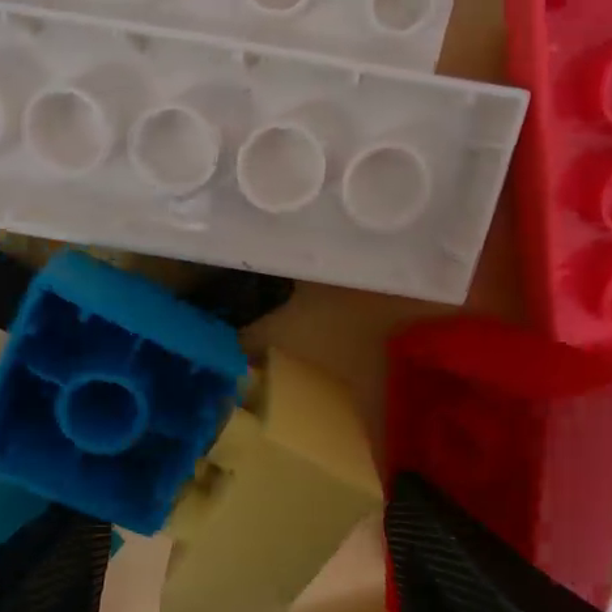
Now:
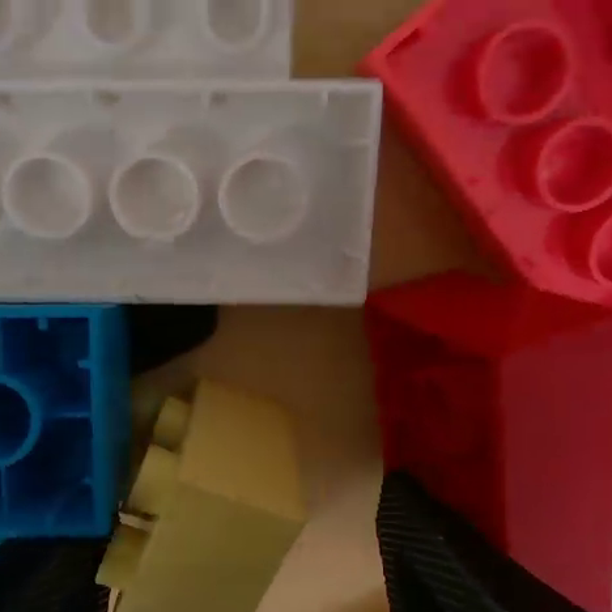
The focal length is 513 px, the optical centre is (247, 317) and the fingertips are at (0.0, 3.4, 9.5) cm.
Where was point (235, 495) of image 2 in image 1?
[316, 460]
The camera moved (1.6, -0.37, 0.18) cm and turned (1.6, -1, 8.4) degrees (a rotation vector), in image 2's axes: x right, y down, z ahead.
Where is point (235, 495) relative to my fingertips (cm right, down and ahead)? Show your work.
Match in image 1: (316, 460)
Lens distortion: small
With the camera's turn undone = (316, 460) rotated by (-1.6, 1, -8.4) degrees = (347, 464)
Disparity in x = 347 - 235 = 112 px
Pixels from centre = 347 - 247 = 100 px
Depth = (focal length · move right - pixels from centre · move ahead) / disparity = (513 · 1.6 - 100 · 0.18) / 112 = (820.8 - 18) / 112 = 802.8 / 112 = 7.2 cm
Right of the camera = (x - centre x) · depth / focal length = (235 - 247) · 7.2 / 513 = -0.2 cm
Down from the camera = (y - centre y) · depth / focal length = (495 - 317) · 7.2 / 513 = 2.5 cm
From the fingertips = (right, down, depth) - fingertips = (-0.2, 2.5, 7.2) - (0.0, 3.4, 9.5) = (-0.2, -0.9, -2.3) cm
Is that point where the fingertips would close? no
